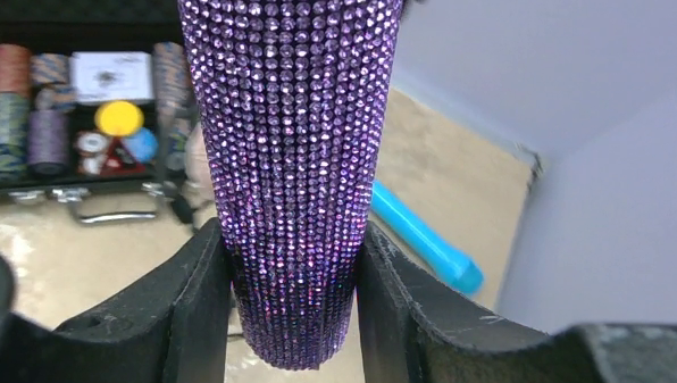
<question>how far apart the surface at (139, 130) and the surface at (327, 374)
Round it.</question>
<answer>14 inches</answer>
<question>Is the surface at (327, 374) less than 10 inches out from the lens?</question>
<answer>No</answer>
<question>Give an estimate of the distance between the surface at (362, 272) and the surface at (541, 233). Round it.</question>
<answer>25 inches</answer>
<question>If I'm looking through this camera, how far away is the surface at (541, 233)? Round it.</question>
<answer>28 inches</answer>
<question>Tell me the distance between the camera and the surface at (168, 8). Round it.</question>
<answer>24 inches</answer>
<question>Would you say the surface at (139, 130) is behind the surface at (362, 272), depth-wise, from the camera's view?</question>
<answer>Yes</answer>
